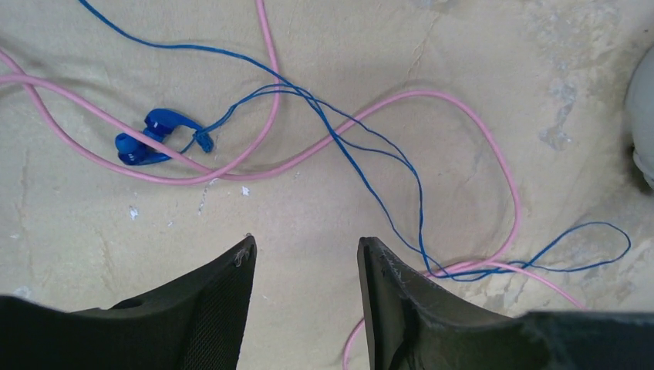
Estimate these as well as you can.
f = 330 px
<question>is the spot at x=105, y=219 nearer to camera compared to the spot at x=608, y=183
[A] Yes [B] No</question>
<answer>A</answer>
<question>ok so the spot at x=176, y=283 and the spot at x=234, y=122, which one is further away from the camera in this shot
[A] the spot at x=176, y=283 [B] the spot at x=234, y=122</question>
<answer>B</answer>
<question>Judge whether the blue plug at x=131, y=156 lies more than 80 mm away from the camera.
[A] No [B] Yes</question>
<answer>B</answer>
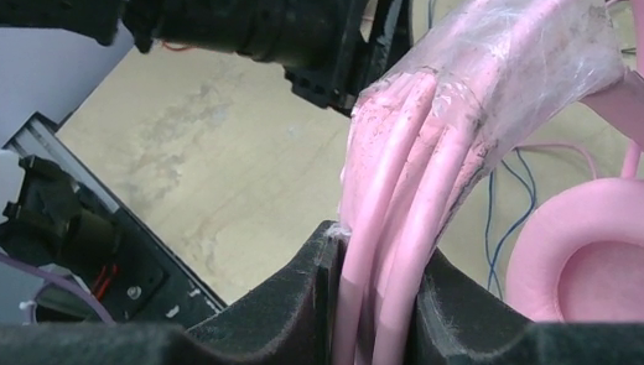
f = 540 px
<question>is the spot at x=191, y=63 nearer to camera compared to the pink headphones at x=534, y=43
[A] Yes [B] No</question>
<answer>B</answer>
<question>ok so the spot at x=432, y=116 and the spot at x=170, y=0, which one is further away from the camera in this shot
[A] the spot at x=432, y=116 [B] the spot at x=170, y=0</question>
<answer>B</answer>
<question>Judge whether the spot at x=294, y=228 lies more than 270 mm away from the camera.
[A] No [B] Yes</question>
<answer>B</answer>
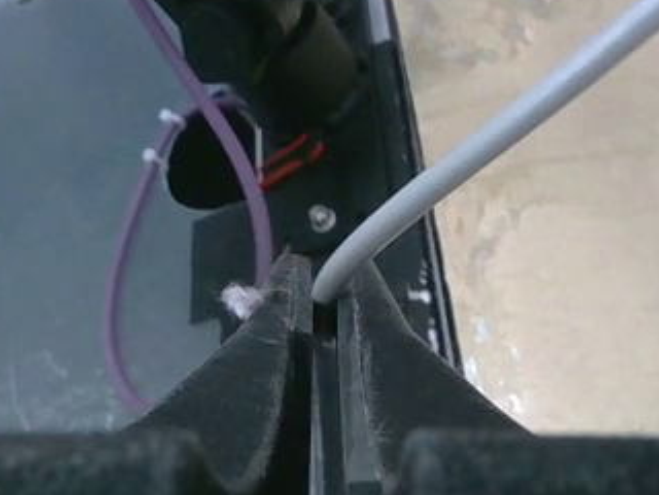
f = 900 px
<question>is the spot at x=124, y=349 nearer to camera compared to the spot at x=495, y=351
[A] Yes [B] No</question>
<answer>B</answer>
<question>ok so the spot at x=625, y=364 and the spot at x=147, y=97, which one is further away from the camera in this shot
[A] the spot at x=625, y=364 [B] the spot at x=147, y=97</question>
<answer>B</answer>
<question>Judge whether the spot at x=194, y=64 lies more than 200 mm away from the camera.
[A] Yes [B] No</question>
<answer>A</answer>
